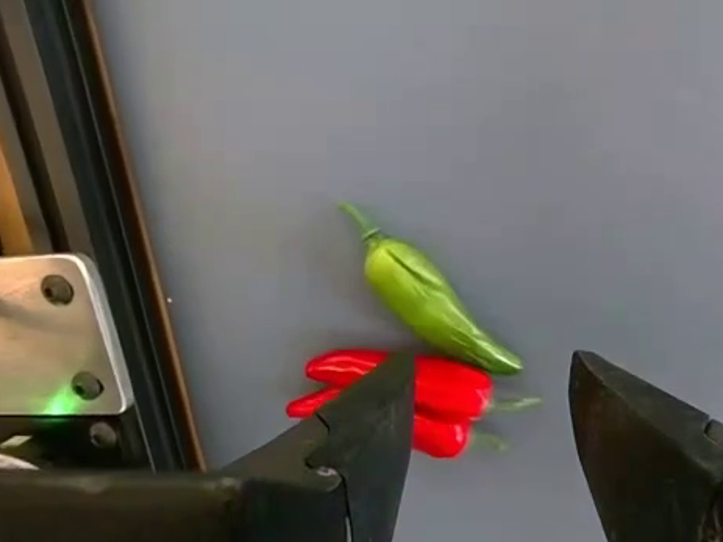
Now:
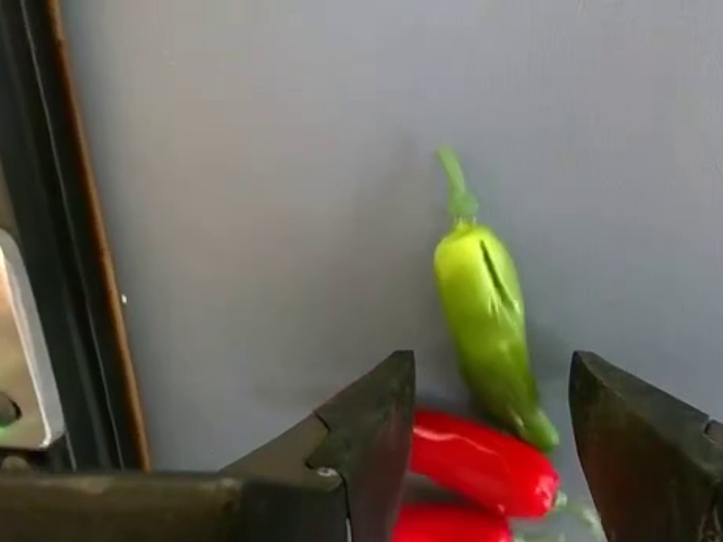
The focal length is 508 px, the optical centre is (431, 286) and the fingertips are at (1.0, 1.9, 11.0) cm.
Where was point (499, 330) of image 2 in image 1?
[430, 304]
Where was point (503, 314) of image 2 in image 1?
[430, 293]
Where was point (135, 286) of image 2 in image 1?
[177, 291]
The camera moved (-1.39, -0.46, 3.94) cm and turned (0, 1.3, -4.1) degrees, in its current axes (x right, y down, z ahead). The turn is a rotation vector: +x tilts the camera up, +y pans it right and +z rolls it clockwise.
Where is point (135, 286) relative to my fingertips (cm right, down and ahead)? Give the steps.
Same point in image 1: (177, 291)
Lens distortion: small
With the camera's turn undone = (177, 291) rotated by (0, -1.3, 4.1) degrees = (163, 272)
Disparity in x = 163 - 135 = 28 px
Pixels from centre = 163 - 431 = -268 px
Depth = (focal length × move right - pixels from centre × move ahead) / disparity = (508 × (-1.39) - (-268) × 3.94) / 28 = (-706.12 - (-1055.92)) / 28 = 349.8 / 28 = 12.5 cm
Right of the camera = (x - centre x) × depth / focal length = (135 - 431) × 12.5 / 508 = -7.3 cm
Down from the camera = (y - centre y) × depth / focal length = (286 - 286) × 12.5 / 508 = 0.0 cm
From the fingertips = (right, down, depth) - fingertips = (-7.3, 0.0, 12.5) - (1.0, 1.9, 11.0) = (-8.3, -1.9, 1.5) cm
Between the fingers? no
